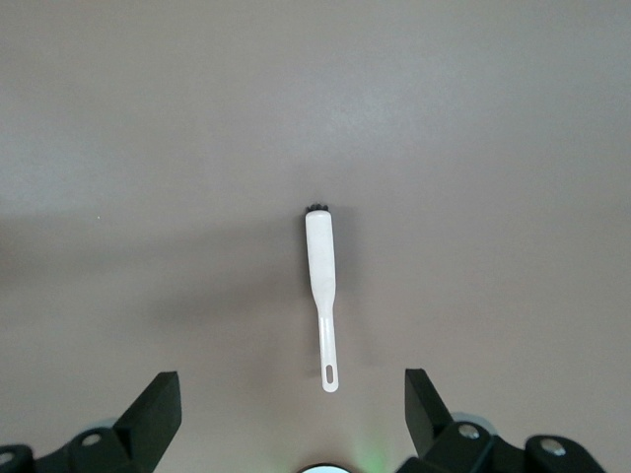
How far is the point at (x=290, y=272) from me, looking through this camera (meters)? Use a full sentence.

The point at (x=290, y=272) is at a depth of 0.628 meters.

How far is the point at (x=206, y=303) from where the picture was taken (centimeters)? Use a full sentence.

The point at (x=206, y=303) lies at roughly 63.8 centimeters from the camera.

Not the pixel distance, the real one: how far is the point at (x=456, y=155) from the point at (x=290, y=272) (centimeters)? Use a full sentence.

The distance separating the point at (x=456, y=155) and the point at (x=290, y=272) is roughly 32.2 centimeters.

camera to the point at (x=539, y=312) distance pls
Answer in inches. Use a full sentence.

The point at (x=539, y=312) sits 25.5 inches from the camera.

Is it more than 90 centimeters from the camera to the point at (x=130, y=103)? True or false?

false

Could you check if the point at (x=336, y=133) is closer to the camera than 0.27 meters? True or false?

false

